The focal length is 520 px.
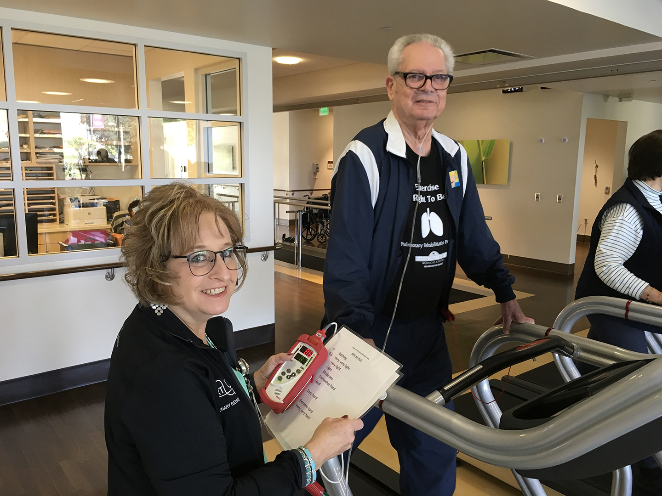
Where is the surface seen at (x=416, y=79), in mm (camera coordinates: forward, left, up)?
(1522, -252, 494)

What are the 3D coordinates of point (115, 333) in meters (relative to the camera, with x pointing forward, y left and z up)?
(3.94, 1.64, -0.65)

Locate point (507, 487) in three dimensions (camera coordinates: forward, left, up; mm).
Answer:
(2557, -869, -1181)

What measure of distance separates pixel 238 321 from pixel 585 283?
9.51 feet

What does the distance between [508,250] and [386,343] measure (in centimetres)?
755

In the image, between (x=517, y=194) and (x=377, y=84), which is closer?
(x=377, y=84)

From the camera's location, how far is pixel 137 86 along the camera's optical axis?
3826 millimetres

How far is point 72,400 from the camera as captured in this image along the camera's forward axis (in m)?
3.56

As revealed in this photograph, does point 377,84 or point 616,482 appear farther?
point 377,84

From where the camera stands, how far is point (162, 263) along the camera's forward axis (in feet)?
3.47

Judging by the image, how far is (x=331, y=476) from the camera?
4.25ft

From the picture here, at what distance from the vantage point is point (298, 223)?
7793 millimetres

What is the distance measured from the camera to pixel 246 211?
14.7 feet

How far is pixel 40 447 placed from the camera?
9.74 ft

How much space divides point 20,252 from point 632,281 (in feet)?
11.7

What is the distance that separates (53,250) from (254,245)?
1.55 m

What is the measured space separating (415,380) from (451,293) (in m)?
4.97

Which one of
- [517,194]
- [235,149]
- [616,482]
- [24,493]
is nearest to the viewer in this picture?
[616,482]

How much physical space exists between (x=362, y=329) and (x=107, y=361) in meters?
3.10

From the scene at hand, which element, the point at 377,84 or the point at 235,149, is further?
the point at 377,84

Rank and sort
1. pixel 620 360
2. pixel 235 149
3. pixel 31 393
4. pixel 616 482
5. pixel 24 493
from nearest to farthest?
pixel 620 360
pixel 616 482
pixel 24 493
pixel 31 393
pixel 235 149

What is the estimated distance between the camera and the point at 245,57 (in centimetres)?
425

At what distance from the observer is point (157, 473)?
2.99ft
